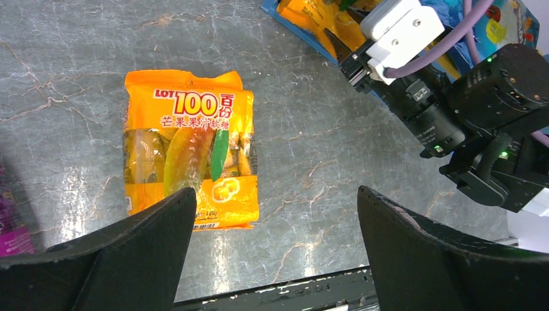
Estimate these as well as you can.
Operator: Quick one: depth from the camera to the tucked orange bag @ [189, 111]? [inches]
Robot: In camera coordinates, the tucked orange bag @ [189, 111] has a depth of 10.7 in.
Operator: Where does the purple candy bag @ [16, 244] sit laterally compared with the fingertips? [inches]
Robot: Measured left/right from the fingertips, the purple candy bag @ [16, 244] sits 8.2 in left.
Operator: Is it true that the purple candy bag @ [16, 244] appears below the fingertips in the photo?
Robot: Yes.
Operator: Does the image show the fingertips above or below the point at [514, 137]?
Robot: In the image, the fingertips are below the point at [514, 137].
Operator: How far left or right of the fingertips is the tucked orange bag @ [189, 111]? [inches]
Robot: The side-to-side move that centers the gripper on the tucked orange bag @ [189, 111] is 3.3 in left.
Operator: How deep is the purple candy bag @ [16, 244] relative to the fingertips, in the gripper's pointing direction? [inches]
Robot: In the gripper's forward direction, the gap from the tips to the purple candy bag @ [16, 244] measures 0.3 in.
